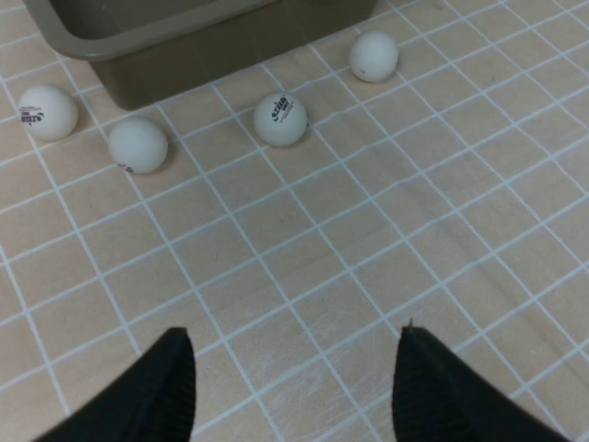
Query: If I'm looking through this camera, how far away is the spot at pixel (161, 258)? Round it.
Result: About 37 cm
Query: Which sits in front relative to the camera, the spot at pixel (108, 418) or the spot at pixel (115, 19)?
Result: The spot at pixel (108, 418)
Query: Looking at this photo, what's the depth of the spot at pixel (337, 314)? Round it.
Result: About 36 cm
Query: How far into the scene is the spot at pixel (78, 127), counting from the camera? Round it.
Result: About 42 cm
